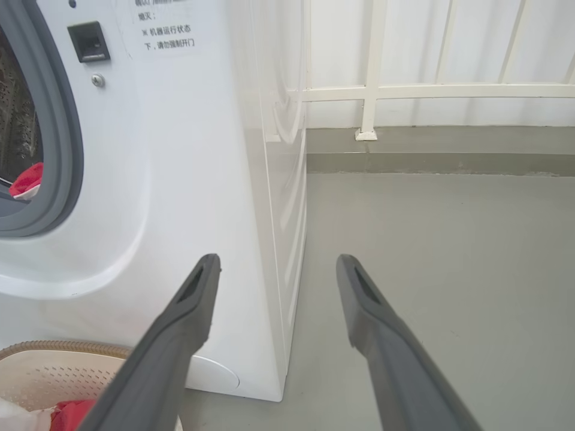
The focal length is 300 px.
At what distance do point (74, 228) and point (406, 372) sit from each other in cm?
32.9

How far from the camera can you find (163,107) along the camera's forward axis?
184 millimetres

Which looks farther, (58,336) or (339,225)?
(339,225)

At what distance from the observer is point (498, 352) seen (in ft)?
1.601

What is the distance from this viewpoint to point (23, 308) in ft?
1.158

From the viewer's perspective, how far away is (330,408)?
42.2 centimetres

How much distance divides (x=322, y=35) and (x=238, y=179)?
3.432 ft

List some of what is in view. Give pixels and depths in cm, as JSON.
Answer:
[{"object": "white railing", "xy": [424, 90], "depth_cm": 103.9}]

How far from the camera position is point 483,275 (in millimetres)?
636

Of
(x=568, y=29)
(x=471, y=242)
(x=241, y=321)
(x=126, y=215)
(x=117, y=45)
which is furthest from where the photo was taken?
(x=568, y=29)

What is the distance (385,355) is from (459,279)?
66.2 cm

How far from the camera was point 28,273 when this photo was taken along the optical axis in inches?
13.25

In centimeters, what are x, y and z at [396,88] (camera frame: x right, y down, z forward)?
(36.7, -43.0, 105.3)

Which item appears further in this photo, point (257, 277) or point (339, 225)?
point (339, 225)

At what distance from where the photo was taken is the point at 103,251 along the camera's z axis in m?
0.291

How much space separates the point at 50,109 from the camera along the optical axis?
209 mm

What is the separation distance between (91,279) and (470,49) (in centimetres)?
124.9

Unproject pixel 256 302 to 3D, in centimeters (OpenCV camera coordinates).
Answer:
(-3.1, 8.5, 28.0)
